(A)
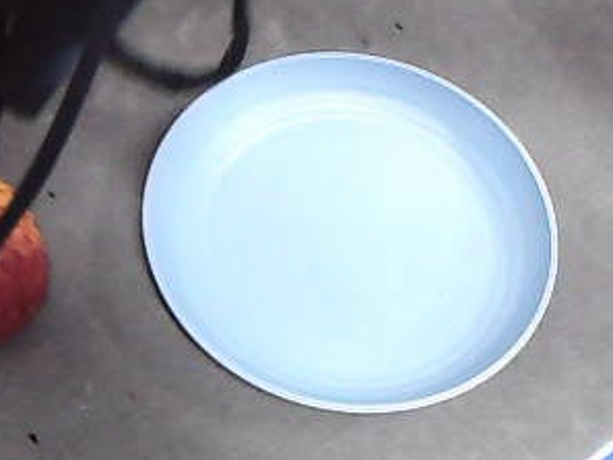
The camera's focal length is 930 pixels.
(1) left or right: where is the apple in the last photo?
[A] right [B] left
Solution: [B] left
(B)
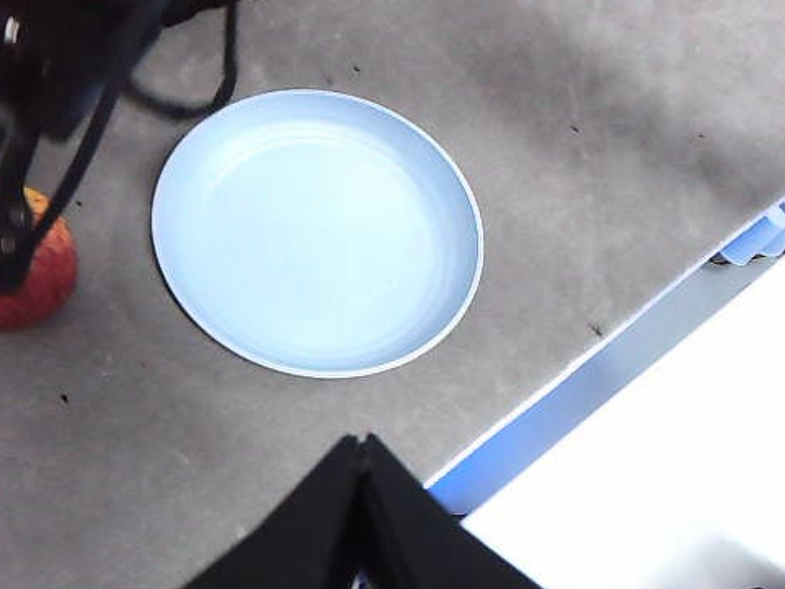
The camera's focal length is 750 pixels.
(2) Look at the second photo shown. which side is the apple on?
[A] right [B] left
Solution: [B] left
